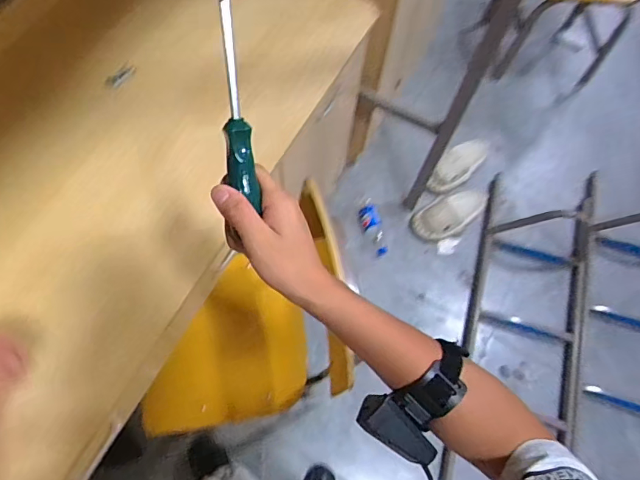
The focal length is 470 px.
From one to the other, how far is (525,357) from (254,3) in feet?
3.978

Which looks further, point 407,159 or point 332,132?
point 407,159

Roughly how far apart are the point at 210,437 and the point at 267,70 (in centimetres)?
95.9

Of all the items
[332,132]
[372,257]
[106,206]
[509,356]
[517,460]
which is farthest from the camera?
[372,257]

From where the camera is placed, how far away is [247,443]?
1.305 meters

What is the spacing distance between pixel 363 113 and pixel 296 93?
0.500m

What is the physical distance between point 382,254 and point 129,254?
0.923 m

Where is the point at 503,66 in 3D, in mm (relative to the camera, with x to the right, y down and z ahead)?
(657, -621, 1698)

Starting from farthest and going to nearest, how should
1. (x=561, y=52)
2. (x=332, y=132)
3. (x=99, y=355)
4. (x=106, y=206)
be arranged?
1. (x=561, y=52)
2. (x=332, y=132)
3. (x=106, y=206)
4. (x=99, y=355)

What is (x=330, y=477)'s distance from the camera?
1.232 meters

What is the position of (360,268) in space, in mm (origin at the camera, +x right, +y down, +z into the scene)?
(136, 94, 1573)

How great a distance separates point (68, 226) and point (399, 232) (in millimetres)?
1026

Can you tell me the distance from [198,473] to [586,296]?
48.30 inches

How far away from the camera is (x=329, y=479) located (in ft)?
4.003

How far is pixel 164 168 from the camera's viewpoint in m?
0.802

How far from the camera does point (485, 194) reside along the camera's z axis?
1.590m

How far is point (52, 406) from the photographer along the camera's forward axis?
643 mm

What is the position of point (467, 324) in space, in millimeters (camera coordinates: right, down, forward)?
(446, 257, 1434)

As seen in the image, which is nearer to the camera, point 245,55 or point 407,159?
point 245,55

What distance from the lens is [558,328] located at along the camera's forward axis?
1439mm

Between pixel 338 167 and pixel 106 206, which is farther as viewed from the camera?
pixel 338 167

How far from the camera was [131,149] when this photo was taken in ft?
2.731

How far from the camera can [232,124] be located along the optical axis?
0.373 metres
